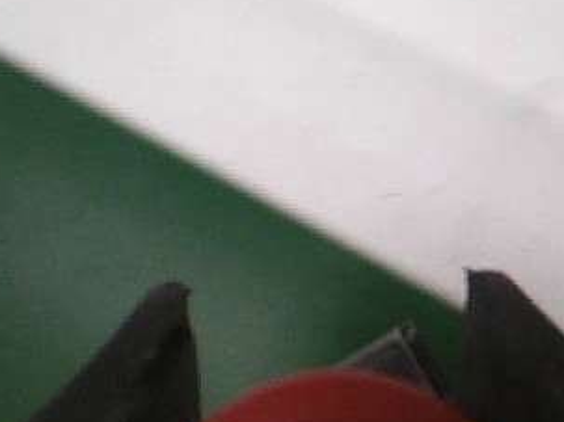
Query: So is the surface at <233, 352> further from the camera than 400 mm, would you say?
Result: no
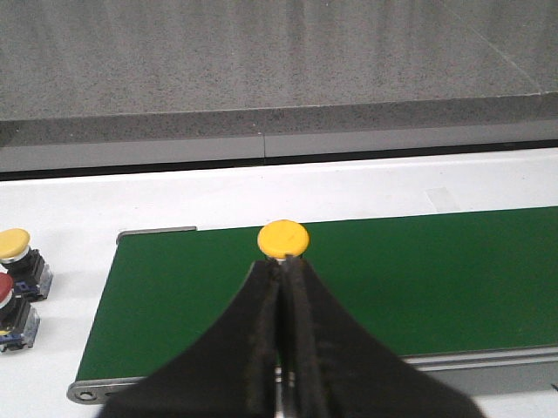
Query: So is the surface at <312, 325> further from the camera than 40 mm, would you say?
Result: yes
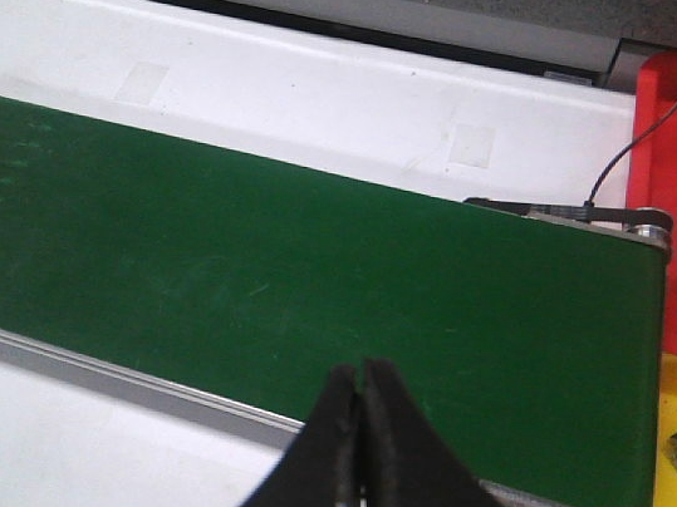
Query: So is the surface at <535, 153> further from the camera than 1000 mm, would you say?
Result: no
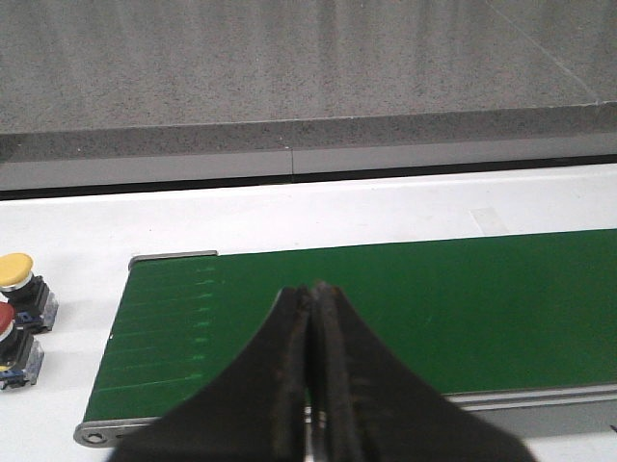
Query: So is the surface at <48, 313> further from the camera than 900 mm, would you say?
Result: no
